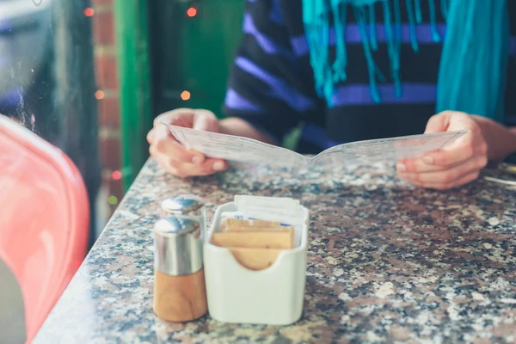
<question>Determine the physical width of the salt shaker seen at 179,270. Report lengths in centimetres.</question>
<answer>approx. 4.0 cm</answer>
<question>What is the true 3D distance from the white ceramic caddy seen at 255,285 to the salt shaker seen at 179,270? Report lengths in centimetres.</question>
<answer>approx. 6.3 cm</answer>
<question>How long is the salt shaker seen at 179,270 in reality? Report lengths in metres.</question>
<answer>approx. 0.086 m</answer>
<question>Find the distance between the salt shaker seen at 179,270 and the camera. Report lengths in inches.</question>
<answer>approx. 26.4 in</answer>
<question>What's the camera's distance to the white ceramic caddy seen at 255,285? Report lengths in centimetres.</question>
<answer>approx. 67.0 cm</answer>
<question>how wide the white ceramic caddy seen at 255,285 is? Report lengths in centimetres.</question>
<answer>approx. 8.0 cm</answer>
